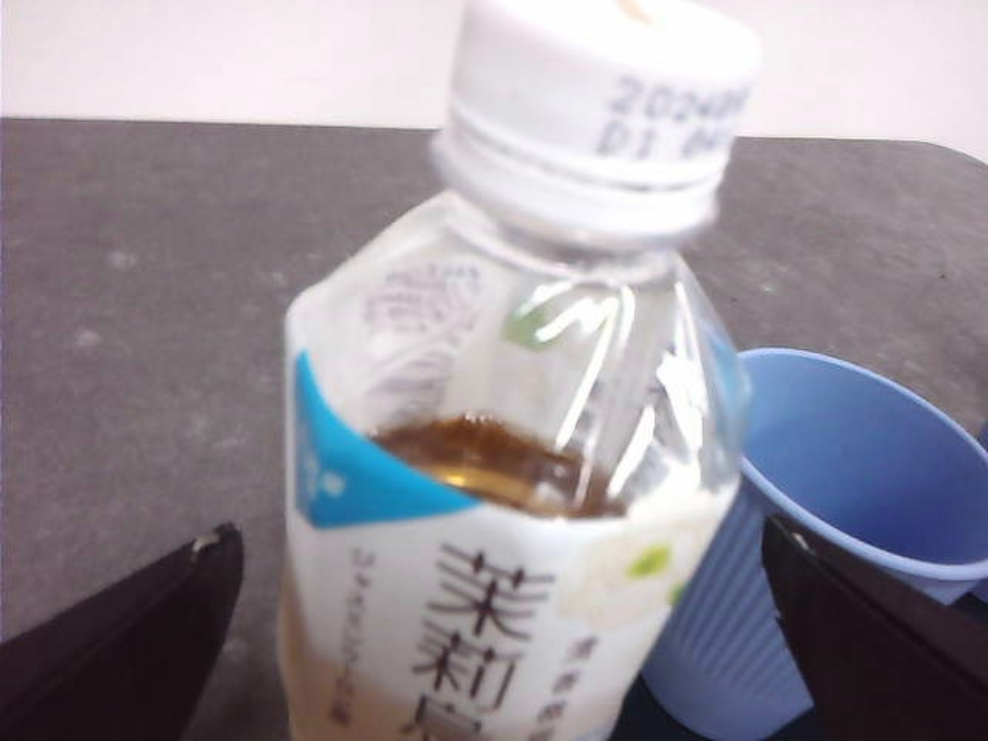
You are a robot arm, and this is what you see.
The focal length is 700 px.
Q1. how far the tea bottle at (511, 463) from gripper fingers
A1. 3.9 cm

